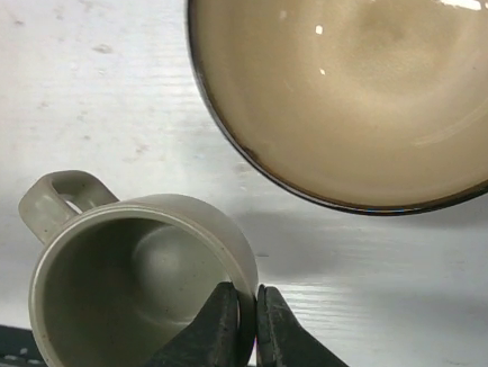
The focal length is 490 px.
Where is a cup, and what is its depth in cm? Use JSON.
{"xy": [138, 254], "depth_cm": 16.9}
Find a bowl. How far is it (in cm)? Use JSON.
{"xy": [400, 78], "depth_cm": 19.5}
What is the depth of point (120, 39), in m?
0.24
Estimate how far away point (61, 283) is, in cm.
14.7
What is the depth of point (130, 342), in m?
0.17
